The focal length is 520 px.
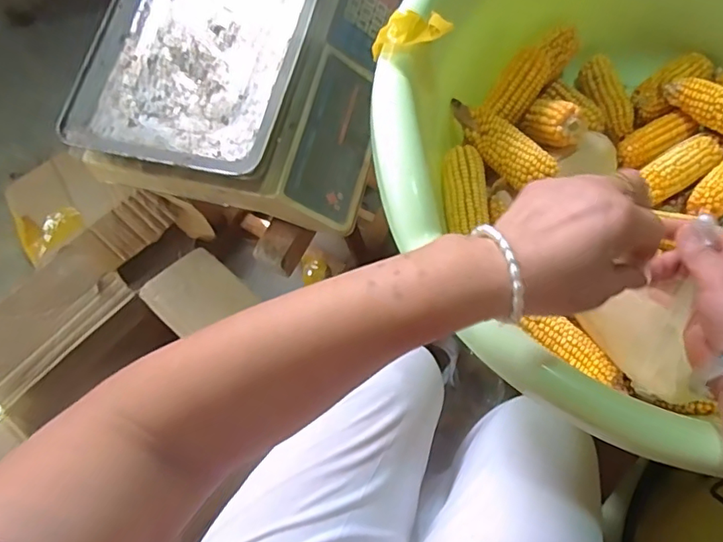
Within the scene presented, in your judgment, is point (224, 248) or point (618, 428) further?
point (224, 248)

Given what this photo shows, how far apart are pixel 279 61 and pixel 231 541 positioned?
0.48 m

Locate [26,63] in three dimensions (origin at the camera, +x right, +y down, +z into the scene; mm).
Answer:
(-792, -492, 1417)

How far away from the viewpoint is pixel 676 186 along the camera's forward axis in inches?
22.11

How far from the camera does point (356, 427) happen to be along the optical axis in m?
0.45

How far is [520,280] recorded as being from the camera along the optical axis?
267mm

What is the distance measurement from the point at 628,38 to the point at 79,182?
0.87m

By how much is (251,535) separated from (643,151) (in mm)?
566

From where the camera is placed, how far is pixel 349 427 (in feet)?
1.49

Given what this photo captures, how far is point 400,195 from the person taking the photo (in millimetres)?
411

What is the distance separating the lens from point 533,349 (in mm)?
337

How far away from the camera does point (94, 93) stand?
64.0 centimetres

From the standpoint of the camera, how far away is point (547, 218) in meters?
0.28

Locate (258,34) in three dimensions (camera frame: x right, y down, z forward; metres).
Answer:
(-0.109, -0.263, 0.630)

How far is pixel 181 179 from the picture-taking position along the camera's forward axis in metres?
0.63

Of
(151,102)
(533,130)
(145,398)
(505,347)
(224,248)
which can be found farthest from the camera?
(224,248)

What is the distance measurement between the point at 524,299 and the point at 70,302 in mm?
635

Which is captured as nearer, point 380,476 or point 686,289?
point 686,289

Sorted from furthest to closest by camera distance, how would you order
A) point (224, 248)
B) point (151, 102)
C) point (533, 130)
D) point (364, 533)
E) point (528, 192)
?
point (224, 248), point (151, 102), point (533, 130), point (364, 533), point (528, 192)

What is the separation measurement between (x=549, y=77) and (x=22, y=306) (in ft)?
2.28

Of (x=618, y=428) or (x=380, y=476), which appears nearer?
(x=618, y=428)

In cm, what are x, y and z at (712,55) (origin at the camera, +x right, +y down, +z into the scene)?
(43.2, -26.3, 61.3)

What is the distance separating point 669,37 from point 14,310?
86.6 cm
